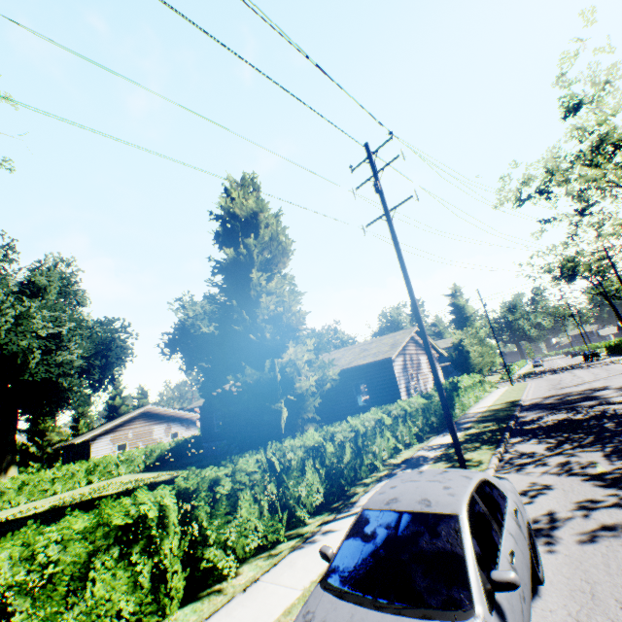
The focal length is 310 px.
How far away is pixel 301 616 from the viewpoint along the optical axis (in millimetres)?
3125

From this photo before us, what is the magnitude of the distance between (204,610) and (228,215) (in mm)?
20996

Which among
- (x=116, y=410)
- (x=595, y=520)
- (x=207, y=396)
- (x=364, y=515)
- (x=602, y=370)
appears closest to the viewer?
(x=364, y=515)

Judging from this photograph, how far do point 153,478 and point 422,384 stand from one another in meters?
19.9

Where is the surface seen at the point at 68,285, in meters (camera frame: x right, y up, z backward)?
(-32.19, 3.42, -41.28)

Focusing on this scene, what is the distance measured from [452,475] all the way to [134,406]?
6713 cm

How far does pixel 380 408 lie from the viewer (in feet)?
46.2

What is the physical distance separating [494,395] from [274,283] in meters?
23.9

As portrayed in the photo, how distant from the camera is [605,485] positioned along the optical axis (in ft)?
22.7

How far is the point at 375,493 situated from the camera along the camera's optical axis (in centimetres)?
452

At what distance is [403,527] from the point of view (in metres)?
3.62

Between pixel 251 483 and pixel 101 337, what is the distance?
36.1 metres

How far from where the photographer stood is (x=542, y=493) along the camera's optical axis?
7.18 meters

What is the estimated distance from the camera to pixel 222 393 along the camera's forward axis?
64.9 ft

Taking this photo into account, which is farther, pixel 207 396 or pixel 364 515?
pixel 207 396

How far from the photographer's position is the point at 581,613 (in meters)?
3.76

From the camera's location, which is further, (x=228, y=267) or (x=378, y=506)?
(x=228, y=267)

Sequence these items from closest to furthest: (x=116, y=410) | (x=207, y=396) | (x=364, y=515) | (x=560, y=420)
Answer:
(x=364, y=515)
(x=560, y=420)
(x=207, y=396)
(x=116, y=410)

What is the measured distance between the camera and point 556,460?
912 centimetres

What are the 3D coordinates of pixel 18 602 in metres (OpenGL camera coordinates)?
(-3.72, -3.71, -3.96)

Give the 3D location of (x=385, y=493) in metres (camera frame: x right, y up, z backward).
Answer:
(1.05, -2.57, -4.39)

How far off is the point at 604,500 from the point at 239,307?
1766cm

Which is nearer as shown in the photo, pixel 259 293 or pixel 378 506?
pixel 378 506
